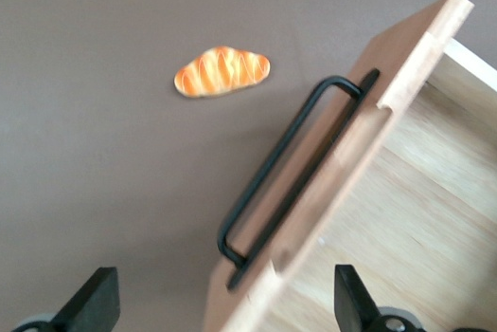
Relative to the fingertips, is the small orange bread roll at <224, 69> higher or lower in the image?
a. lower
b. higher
b
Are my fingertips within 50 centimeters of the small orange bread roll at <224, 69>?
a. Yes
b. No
a
